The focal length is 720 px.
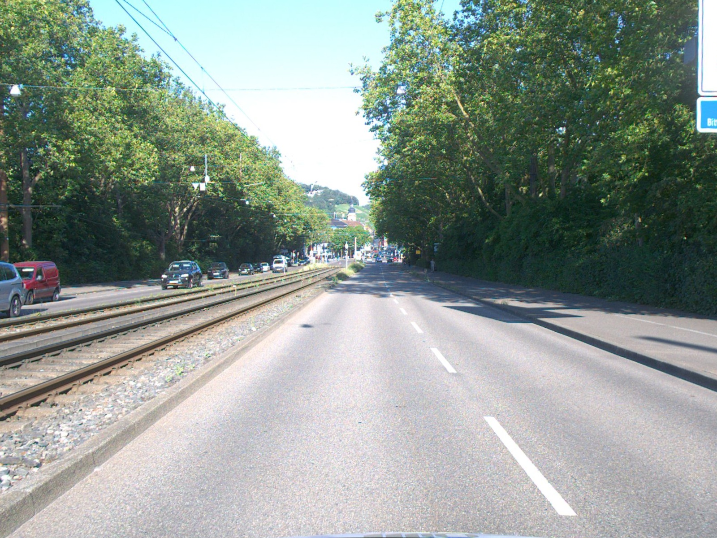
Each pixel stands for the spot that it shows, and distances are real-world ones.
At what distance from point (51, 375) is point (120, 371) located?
87 centimetres

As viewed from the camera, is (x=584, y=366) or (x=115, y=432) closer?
(x=115, y=432)

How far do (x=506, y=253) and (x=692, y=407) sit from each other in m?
39.2

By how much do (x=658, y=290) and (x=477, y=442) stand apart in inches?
694

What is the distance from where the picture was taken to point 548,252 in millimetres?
37255

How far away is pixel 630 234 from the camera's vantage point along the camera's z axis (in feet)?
89.8

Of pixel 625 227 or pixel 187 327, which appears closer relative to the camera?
pixel 187 327

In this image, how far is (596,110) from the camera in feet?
75.6

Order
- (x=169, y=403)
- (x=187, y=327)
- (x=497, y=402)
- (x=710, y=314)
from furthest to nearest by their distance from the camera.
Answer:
(x=710, y=314) > (x=187, y=327) > (x=497, y=402) > (x=169, y=403)

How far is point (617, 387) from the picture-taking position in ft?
29.7

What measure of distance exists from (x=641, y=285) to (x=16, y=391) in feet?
64.5

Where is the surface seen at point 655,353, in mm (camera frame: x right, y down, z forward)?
(4752, 1287, 11425)

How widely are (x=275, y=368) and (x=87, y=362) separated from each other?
2.70 metres

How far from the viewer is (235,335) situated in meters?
14.0

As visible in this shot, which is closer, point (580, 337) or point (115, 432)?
point (115, 432)

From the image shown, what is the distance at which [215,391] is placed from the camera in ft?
28.1

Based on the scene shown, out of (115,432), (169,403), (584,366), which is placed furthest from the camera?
(584,366)

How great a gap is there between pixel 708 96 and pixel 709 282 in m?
8.67

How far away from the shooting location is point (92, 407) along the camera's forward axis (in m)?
7.09

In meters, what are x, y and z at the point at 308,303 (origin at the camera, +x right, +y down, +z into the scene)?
(-1.78, 1.16, 25.82)

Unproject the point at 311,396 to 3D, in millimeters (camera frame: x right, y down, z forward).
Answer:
(-528, 1381, 8251)

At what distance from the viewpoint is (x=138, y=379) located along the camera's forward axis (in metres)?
8.59

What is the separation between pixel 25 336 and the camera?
13.9 metres
